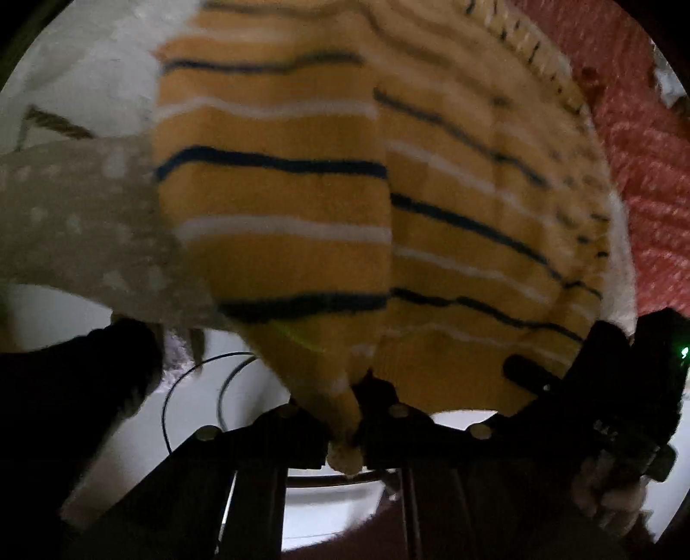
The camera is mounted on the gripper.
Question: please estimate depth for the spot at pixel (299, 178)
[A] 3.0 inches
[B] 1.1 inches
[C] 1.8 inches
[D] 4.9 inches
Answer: A

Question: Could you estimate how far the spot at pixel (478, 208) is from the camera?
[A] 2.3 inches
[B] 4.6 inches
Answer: B

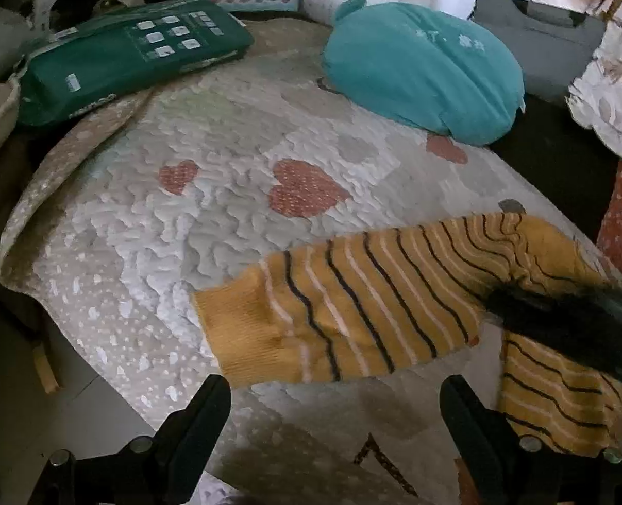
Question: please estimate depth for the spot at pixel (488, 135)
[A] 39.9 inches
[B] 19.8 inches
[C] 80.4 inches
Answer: B

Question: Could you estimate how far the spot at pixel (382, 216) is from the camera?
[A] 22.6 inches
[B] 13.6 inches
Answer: B

